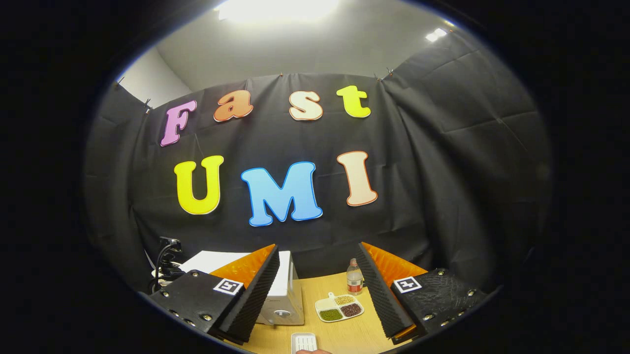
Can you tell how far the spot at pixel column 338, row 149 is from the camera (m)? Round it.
0.76 metres
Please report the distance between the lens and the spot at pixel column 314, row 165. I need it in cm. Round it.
73 centimetres
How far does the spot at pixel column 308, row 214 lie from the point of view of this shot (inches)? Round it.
28 inches
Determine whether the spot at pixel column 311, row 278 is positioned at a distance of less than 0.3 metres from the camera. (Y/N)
N
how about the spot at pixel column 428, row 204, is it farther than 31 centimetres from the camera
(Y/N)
Y
